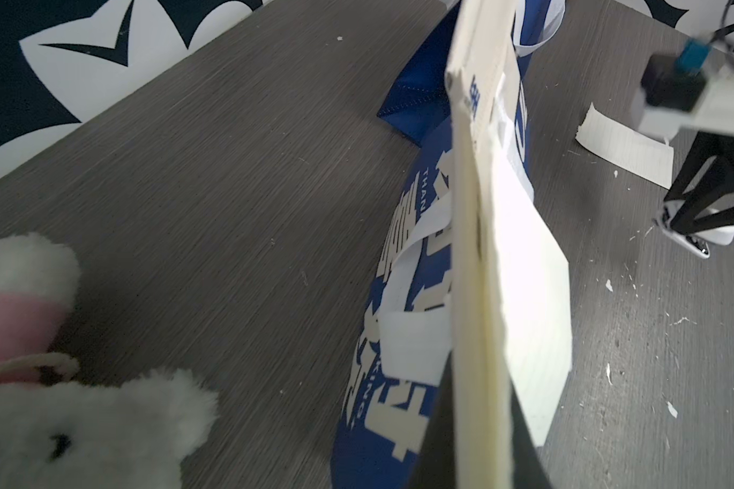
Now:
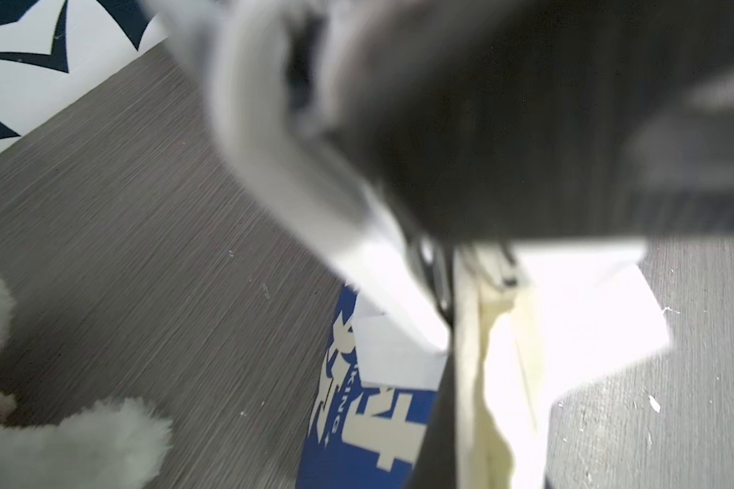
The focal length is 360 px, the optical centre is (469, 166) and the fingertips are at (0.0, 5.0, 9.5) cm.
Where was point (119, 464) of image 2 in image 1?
[172, 428]
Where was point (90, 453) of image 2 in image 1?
[151, 413]
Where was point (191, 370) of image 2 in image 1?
[235, 347]
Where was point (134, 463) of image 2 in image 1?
[185, 428]
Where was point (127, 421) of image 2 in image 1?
[179, 390]
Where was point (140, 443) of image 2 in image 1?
[191, 411]
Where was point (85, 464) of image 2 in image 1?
[147, 422]
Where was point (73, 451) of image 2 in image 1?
[137, 411]
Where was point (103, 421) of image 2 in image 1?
[159, 388]
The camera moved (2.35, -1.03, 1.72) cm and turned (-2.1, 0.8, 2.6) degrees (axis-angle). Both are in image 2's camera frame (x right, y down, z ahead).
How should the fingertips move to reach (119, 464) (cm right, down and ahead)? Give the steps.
Match in image 1: (172, 428)
Lens distortion: small
Corrected for the turn = (172, 428) rotated by (2.1, -0.8, -2.6) degrees = (183, 424)
Parallax in x = 183 - 119 = 64 px
Pixels from centre = 183 - 469 = -286 px
Depth = (focal length * move right - pixels from centre * move ahead) / parallax = (360 * 2.35 - (-286) * 1.72) / 64 = (846 - (-491.92)) / 64 = 1337.92 / 64 = 20.9 cm
Right of the camera ≈ -20.4 cm
Down from the camera ≈ 16.2 cm
From the fingertips = (right, down, depth) - fingertips = (-20.4, 16.2, 20.9) - (0.0, 5.0, 9.5) = (-20.4, 11.2, 11.4) cm
Between the fingers? no
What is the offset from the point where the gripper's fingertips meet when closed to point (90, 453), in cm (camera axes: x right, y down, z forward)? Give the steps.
Match in image 1: (151, 413)
Lens distortion: small
Corrected for the turn = (151, 413) rotated by (2.1, -0.8, -2.6) degrees = (161, 411)
Parallax in x = 161 - 90 = 71 px
Pixels from centre = 161 - 469 = -308 px
Depth = (focal length * move right - pixels from centre * move ahead) / parallax = (360 * 2.35 - (-308) * 1.72) / 71 = (846 - (-529.76)) / 71 = 1375.76 / 71 = 19.4 cm
Right of the camera ≈ -20.4 cm
Down from the camera ≈ 14.5 cm
From the fingertips = (right, down, depth) - fingertips = (-20.4, 14.5, 19.4) - (0.0, 5.0, 9.5) = (-20.4, 9.5, 9.9) cm
Between the fingers? no
